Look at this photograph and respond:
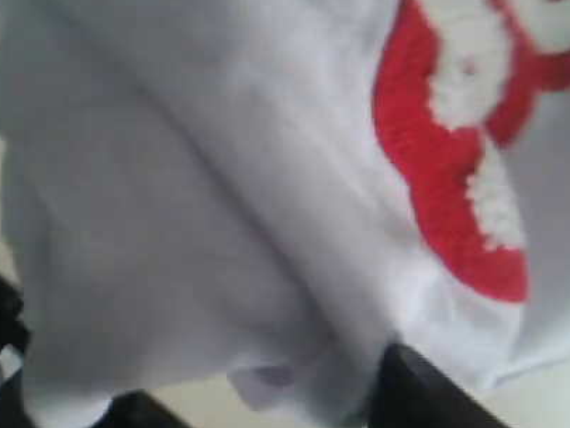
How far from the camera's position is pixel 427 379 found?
10.5 cm

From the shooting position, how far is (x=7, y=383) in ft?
0.315

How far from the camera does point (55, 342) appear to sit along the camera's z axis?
0.352 ft

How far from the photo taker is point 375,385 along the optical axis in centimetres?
11.7

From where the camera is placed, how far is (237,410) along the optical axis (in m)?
0.265

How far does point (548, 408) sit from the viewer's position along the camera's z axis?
26.6cm
